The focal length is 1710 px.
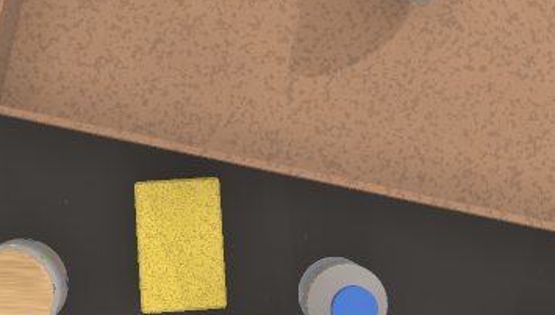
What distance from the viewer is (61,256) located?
49.13 inches

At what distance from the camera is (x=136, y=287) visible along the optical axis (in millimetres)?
1251

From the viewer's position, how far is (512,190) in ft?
4.151

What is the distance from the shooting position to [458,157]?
126.3 centimetres

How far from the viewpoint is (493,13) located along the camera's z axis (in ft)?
4.150

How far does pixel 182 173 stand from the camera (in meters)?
1.253

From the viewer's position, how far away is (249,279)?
125.6 centimetres
